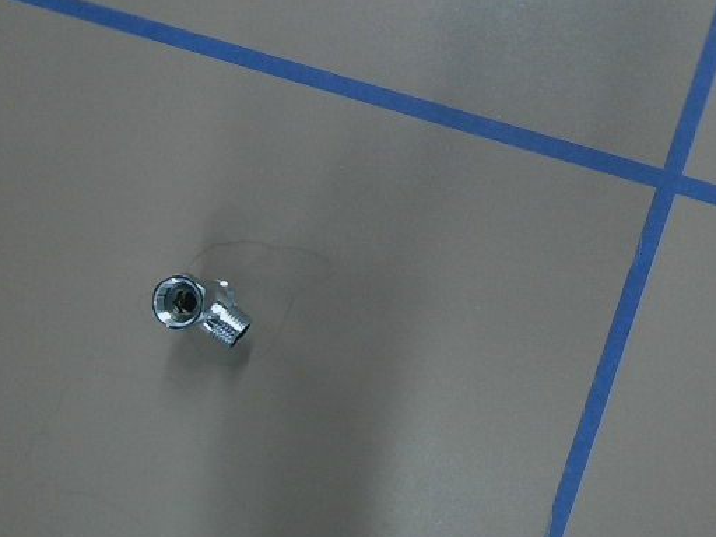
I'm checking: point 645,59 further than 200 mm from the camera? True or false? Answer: true
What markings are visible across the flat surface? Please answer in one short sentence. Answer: Straight blue lines cross the surface.
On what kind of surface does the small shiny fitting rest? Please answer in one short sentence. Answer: The fitting rests on a flat grey surface.
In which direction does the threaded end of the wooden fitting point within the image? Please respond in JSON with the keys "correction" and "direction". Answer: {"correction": "The fitting appears to be shiny metal, not wood.", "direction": "toward the lower right"}
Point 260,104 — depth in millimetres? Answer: 351
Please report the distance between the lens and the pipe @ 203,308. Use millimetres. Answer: 301
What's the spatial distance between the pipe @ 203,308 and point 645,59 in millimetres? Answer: 257
